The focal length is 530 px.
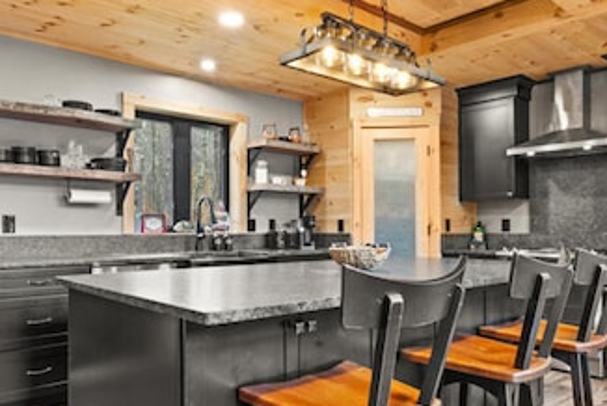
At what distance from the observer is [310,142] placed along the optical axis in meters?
5.72

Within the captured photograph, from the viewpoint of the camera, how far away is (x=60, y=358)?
3306mm

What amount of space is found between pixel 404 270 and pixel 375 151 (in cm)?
291

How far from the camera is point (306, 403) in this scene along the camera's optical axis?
4.95 feet

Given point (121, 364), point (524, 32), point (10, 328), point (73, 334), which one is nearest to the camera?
point (121, 364)

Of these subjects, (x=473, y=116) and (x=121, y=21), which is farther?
(x=473, y=116)

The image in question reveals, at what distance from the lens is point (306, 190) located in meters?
5.57

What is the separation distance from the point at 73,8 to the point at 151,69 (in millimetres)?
1248

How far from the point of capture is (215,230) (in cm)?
485

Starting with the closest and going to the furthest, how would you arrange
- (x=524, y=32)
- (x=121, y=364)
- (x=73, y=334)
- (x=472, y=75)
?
(x=121, y=364) < (x=73, y=334) < (x=524, y=32) < (x=472, y=75)

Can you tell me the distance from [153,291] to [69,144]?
2.70 metres

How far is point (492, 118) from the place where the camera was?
5355 millimetres

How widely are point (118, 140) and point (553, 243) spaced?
13.3 feet

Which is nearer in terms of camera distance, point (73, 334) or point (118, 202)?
point (73, 334)

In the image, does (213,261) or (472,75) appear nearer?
(213,261)

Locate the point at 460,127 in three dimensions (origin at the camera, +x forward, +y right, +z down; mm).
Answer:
(5607, 1580, -753)

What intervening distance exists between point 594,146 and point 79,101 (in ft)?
13.7

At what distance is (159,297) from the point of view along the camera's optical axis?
1.62 meters

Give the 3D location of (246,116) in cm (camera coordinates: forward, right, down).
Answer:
(534, -58, -85)

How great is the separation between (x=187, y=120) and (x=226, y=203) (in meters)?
0.89

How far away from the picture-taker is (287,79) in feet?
16.6

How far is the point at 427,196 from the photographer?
5228 millimetres

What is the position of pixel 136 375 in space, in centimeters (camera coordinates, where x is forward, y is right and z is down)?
(171, -56, 57)
